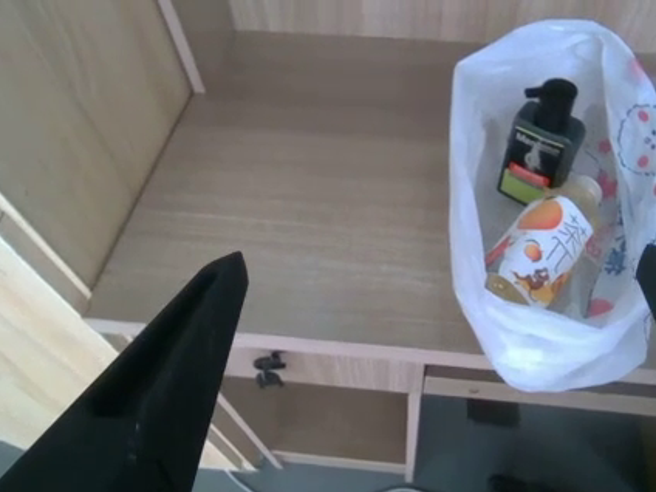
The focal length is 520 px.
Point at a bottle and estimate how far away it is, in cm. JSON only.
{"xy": [550, 132], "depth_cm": 44.5}
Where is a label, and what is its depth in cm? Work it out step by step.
Position in the image: (533, 160)
Edge pixels: (505, 159), (552, 176)
Span in the image = sqrt((552 - 505)**2 + (176 - 159)**2) = 50 px
Actual span ~ 4.6 cm
Depth = focal length * actual span / span in the image = 520 * 4.6 / 50 = 47.8 cm
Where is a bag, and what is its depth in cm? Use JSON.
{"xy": [553, 350], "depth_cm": 36.5}
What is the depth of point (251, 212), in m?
0.518
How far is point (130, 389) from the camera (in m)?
0.089
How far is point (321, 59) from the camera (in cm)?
66.0
